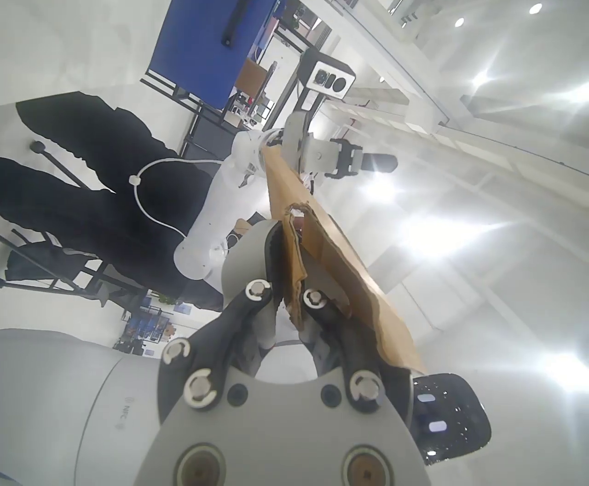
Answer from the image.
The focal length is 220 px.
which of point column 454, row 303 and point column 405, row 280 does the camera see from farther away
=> point column 405, row 280
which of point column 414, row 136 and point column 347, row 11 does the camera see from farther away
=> point column 414, row 136
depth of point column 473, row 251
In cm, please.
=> 488 cm
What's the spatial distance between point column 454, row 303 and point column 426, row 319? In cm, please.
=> 70 cm
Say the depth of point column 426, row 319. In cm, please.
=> 496 cm
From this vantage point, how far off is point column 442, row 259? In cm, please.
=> 533 cm
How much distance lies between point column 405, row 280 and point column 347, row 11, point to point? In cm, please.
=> 649 cm
